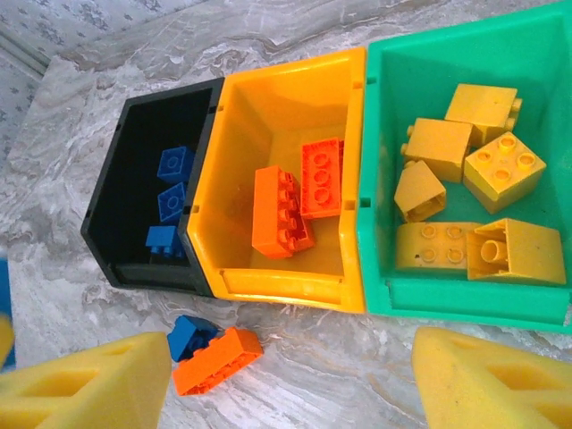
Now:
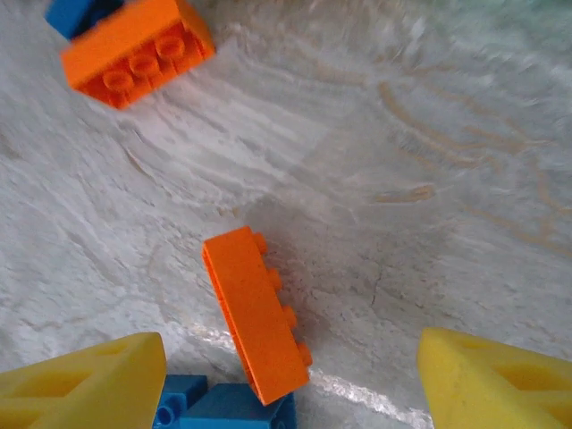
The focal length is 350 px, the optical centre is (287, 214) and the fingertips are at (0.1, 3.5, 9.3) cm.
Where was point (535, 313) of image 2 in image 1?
out of view
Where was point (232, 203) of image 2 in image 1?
out of view
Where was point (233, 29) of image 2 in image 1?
[272, 338]
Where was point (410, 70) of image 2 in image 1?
[384, 365]
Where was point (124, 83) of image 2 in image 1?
[208, 382]
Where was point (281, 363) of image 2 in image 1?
out of view
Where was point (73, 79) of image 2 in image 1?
[181, 391]
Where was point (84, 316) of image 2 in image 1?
out of view
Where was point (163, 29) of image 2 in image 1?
[233, 359]
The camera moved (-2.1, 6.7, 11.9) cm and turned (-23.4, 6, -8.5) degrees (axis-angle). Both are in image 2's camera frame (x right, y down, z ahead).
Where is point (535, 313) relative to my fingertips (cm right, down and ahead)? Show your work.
Match in image 1: out of view, so can't triangulate
Depth ≈ 13.2 cm
Right of the camera ≈ 9.5 cm
Down from the camera ≈ 3.8 cm
From the fingertips = (right, down, depth) - fingertips = (9.5, 3.8, 13.2) - (0.1, 3.5, 9.3) = (9.4, 0.3, 3.9) cm
Is that point where the fingertips would close? no
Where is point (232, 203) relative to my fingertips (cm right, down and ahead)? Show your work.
Match in image 1: out of view, so can't triangulate
Depth ≈ 16.9 cm
Right of the camera = (x - centre x) × depth / focal length = (232 - 287) × 16.9 / 350 = -2.7 cm
Down from the camera = (y - centre y) × depth / focal length = (203 - 214) × 16.9 / 350 = -0.5 cm
From the fingertips = (right, down, depth) - fingertips = (-2.7, -0.5, 16.9) - (0.1, 3.5, 9.3) = (-2.8, -4.0, 7.6) cm
Is that point where the fingertips would close? no
